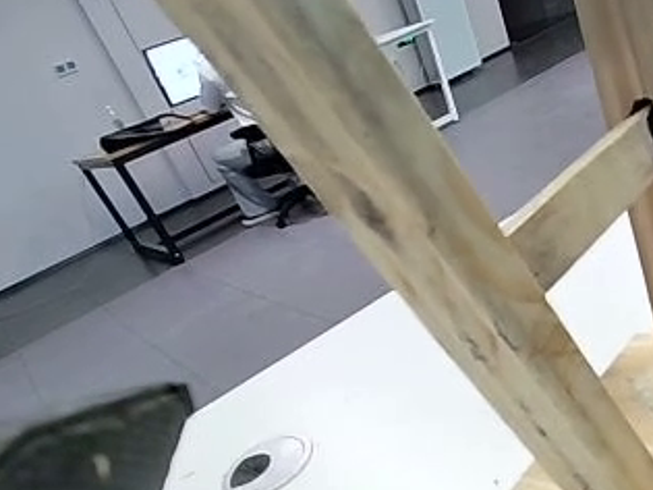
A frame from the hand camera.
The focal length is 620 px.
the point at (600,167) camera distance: 211 mm
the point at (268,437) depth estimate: 435 mm
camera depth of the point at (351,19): 158 mm
